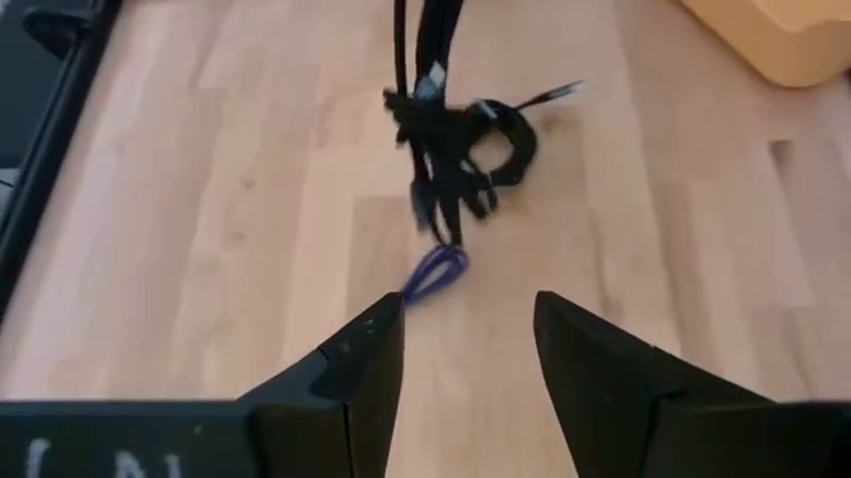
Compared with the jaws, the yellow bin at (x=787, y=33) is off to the right.
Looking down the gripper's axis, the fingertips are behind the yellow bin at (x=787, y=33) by 245 millimetres.
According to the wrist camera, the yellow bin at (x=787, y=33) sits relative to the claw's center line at 92 millimetres up.
